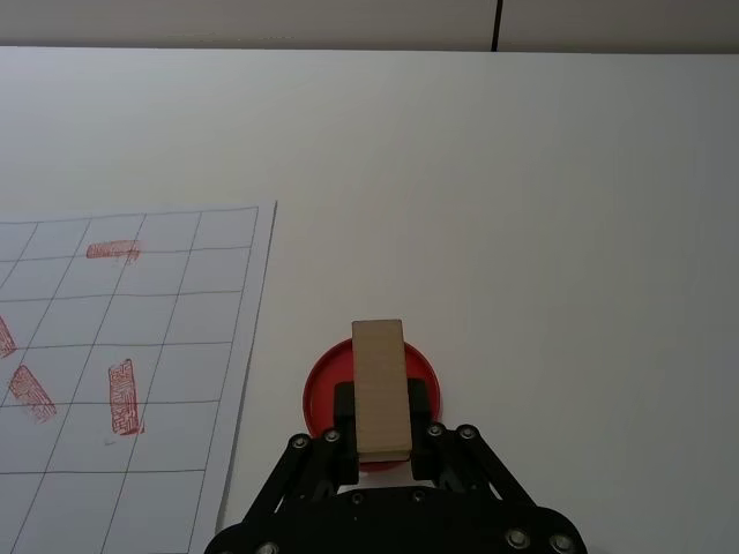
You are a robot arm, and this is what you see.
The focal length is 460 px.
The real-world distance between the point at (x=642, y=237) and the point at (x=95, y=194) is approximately 0.363 m.
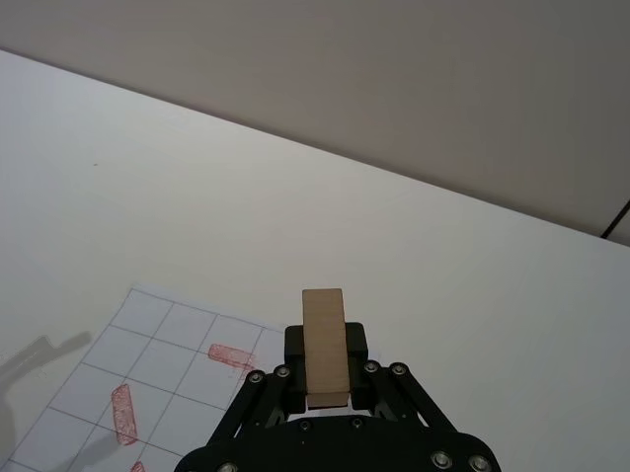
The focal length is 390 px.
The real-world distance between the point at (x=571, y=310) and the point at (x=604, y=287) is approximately 0.042 m.
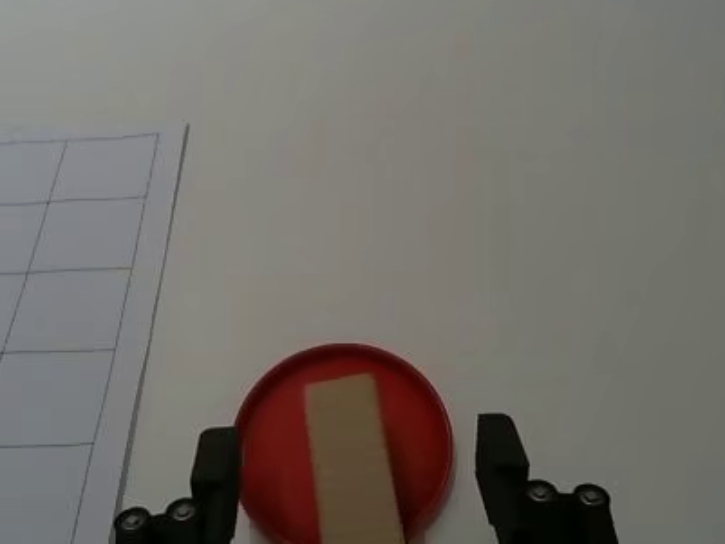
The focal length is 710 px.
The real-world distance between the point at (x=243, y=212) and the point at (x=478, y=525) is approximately 0.139 m.
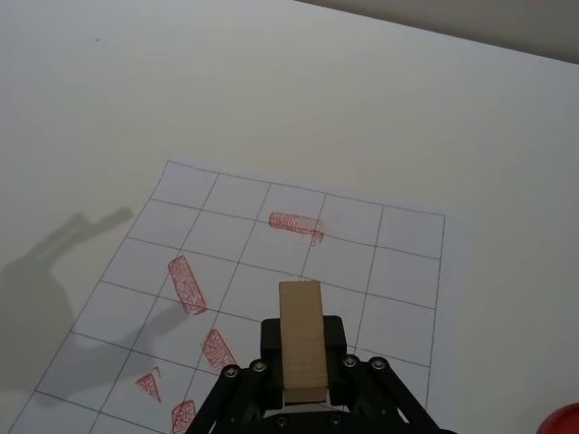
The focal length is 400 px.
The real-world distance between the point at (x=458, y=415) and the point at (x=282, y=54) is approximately 0.312 m.
